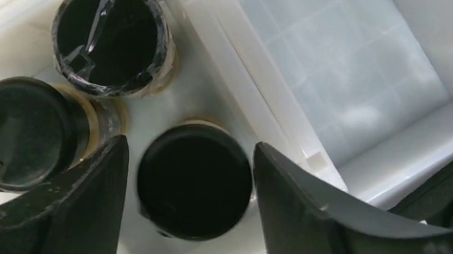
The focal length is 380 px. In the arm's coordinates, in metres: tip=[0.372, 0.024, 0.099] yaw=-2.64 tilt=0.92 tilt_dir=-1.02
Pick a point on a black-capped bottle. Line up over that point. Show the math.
Black-capped bottle: pixel (193, 179)
Where the gripper would land: (187, 152)
Offset right in the image ~ 0.004 m
Offset up in the image ~ -0.007 m
Image right, in the arm's axes = (cos(yaw), sin(yaw)) = (cos(-2.64), sin(-2.64)) = (-0.877, -0.481)
Image up, in the arm's axes = (-sin(yaw), cos(yaw)) = (0.481, -0.877)
Move = offset right * image right + offset up * image up = 0.004 * (-0.877, -0.481) + (-0.007) * (0.481, -0.877) = (-0.007, 0.004) m
Goal = tip + move = (0.372, 0.024) + (-0.007, 0.004) = (0.365, 0.028) m
Length of the move = sqrt((-0.007)**2 + 0.004**2) = 0.008 m
Lined up before the move (within 0.02 m)? 0.008 < 0.02, so yes
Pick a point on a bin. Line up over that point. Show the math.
Bin: pixel (332, 13)
Where the gripper would land: (187, 152)
Offset right in the image ~ 0.084 m
Offset up in the image ~ 0.078 m
Image right, in the arm's axes = (cos(yaw), sin(yaw)) = (cos(-2.64), sin(-2.64)) = (-0.877, -0.481)
Image up, in the arm's axes = (-sin(yaw), cos(yaw)) = (0.481, -0.877)
Move = offset right * image right + offset up * image up = 0.084 * (-0.877, -0.481) + 0.078 * (0.481, -0.877) = (-0.036, -0.109) m
Goal = tip + move = (0.372, 0.024) + (-0.036, -0.109) = (0.336, -0.085) m
Length of the move = sqrt((-0.036)**2 + (-0.109)**2) = 0.115 m
Lined up before the move (within 0.02 m)? 0.115 >= 0.02, so no
